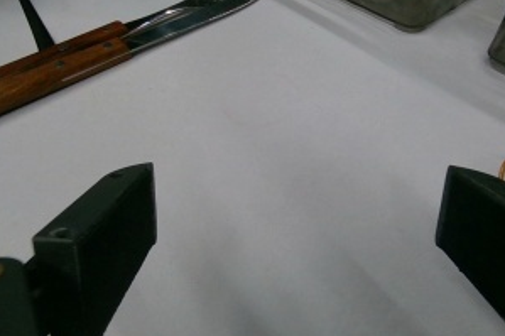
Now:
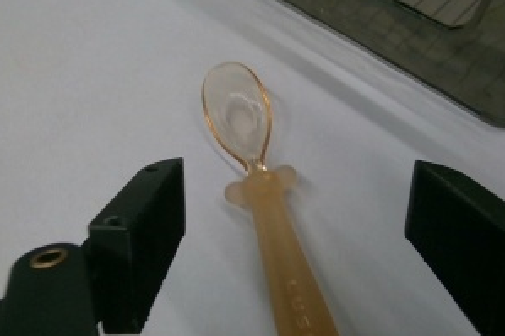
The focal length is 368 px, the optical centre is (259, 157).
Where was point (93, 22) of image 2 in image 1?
[305, 81]
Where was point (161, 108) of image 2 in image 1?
[418, 187]
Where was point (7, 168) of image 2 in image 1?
[241, 237]
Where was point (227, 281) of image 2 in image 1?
out of view
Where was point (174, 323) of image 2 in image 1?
out of view
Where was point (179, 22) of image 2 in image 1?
[407, 91]
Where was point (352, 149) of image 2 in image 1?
out of view
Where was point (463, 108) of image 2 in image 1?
out of view
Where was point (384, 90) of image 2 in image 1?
out of view
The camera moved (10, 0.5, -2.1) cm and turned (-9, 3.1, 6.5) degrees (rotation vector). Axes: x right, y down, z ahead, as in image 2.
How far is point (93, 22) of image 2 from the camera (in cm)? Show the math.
Same point in image 1: (305, 81)
Lens distortion: small
Corrected for the turn = (305, 81) rotated by (9, -3.1, -6.5) degrees = (274, 15)
Parallax in x = 274 - 93 = 181 px
Pixels from centre = 274 - 259 = 15 px
Depth = (focal length * move right - pixels from centre * move ahead) / parallax = (368 * 10 - 15 * (-2.1)) / 181 = (3680 - (-31.5)) / 181 = 3711.5 / 181 = 20.5 cm
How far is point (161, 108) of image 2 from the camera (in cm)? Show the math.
Same point in image 1: (418, 187)
Lens distortion: small
Corrected for the turn = (418, 187) rotated by (9, -3.1, -6.5) degrees = (394, 112)
Parallax in x = 394 - 161 = 233 px
Pixels from centre = 394 - 259 = 135 px
Depth = (focal length * move right - pixels from centre * move ahead) / parallax = (368 * 10 - 135 * (-2.1)) / 233 = (3680 - (-283.5)) / 233 = 3963.5 / 233 = 17.0 cm
